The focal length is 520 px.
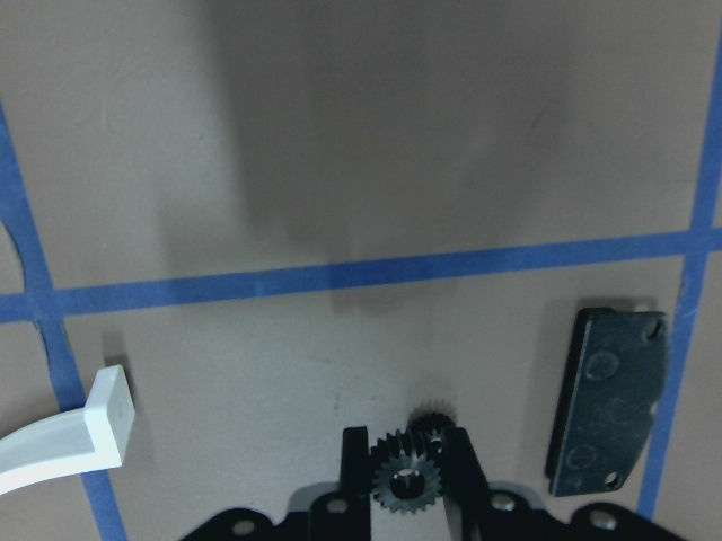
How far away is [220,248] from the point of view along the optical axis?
0.179 m

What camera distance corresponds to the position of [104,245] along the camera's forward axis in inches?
6.78

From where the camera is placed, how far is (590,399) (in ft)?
0.702

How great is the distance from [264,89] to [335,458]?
0.146 m

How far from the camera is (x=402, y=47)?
164 mm

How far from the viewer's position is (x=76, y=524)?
0.210m

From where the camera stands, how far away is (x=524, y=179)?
0.186 metres

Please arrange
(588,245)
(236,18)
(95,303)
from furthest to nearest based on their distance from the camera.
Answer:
(588,245) → (95,303) → (236,18)

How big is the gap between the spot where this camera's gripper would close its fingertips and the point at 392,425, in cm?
5.6

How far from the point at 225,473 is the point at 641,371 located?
17.5 centimetres

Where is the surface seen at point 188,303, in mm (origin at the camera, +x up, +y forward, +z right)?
(-11, 184, -61)

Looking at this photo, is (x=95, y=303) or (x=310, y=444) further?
(x=310, y=444)

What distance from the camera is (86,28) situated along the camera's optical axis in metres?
0.150

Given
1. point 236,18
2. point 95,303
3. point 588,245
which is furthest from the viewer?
point 588,245

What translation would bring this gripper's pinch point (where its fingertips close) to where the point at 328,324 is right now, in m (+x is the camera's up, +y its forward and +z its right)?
(0.038, 0.035, -0.026)

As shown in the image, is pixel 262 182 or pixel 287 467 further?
pixel 287 467

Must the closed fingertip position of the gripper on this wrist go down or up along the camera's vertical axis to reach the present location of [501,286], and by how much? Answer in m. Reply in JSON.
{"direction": "up", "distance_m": 0.052}

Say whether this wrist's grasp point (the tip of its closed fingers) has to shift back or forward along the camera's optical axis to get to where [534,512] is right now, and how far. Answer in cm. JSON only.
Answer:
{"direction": "back", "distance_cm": 4.9}

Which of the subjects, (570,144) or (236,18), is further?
(570,144)

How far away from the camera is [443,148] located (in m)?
0.178

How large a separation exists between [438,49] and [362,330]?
101 mm

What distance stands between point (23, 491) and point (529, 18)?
0.251 m

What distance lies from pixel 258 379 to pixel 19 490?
0.338 feet

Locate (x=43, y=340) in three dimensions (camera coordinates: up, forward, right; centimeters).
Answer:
(-2.4, 18.1, -11.1)

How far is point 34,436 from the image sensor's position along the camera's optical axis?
184mm

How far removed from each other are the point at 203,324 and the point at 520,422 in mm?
138

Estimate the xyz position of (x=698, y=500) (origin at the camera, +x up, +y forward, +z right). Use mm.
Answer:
(-115, 262, 169)
